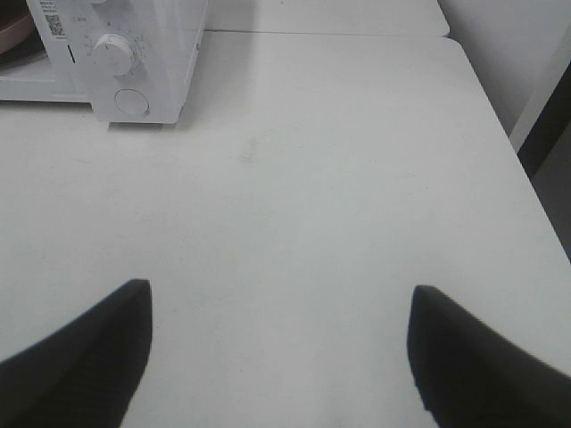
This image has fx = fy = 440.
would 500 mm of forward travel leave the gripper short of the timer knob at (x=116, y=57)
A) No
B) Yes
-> A
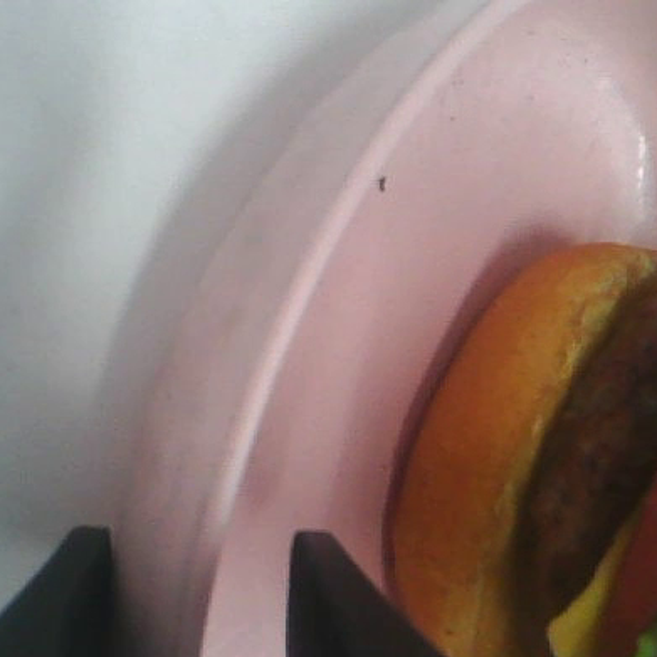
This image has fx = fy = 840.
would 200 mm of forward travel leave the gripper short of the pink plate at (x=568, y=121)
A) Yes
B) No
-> B
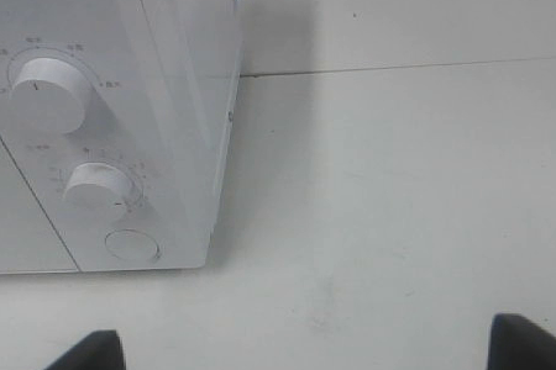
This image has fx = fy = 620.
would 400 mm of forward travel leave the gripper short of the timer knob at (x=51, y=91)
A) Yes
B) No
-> B
